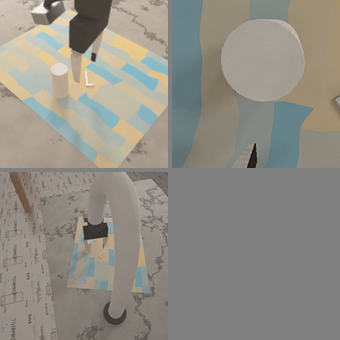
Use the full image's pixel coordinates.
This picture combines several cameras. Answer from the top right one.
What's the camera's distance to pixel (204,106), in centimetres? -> Approx. 20.8 centimetres.
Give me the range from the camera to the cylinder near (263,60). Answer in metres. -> Approx. 0.111 metres.
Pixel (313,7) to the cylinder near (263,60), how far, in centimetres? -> Approx. 8.8 centimetres.
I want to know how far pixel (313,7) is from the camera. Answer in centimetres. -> Approx. 17.6 centimetres.
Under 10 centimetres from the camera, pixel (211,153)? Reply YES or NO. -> NO.
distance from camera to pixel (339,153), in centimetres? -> Approx. 20.2 centimetres.
